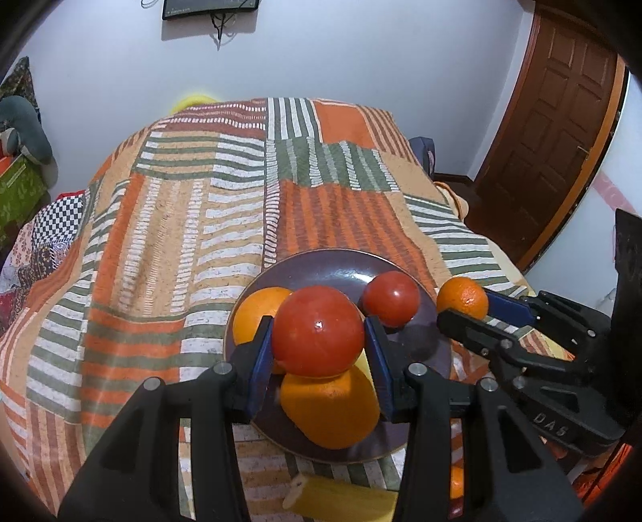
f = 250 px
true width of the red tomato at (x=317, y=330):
4.1 centimeters
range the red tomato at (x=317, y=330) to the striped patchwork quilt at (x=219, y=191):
26.7 centimeters
